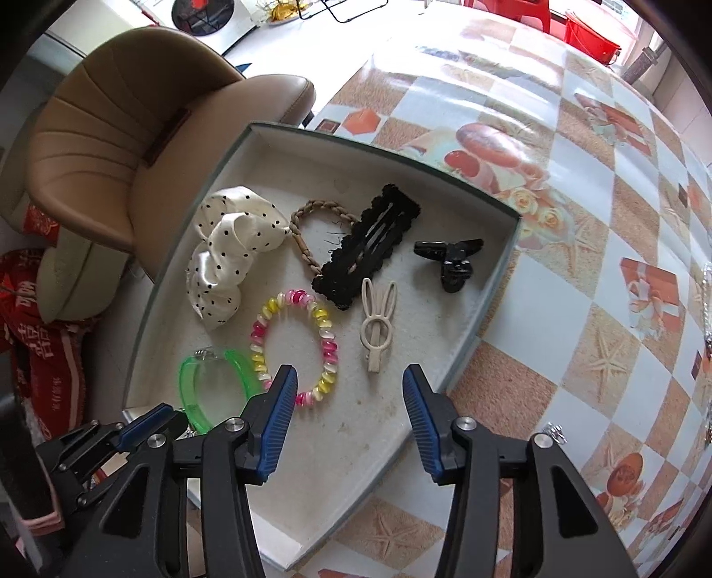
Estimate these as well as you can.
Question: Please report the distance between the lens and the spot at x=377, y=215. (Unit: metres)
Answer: ~0.159 metres.

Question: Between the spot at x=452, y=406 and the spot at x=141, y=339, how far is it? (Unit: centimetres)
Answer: ~23.4 centimetres.

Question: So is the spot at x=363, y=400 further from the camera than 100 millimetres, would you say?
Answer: Yes.

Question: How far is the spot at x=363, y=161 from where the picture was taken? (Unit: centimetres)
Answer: ~15.9 centimetres.

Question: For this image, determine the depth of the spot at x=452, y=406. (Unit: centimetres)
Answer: ~8.5 centimetres.

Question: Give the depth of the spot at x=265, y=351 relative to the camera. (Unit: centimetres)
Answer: ~18.0 centimetres.

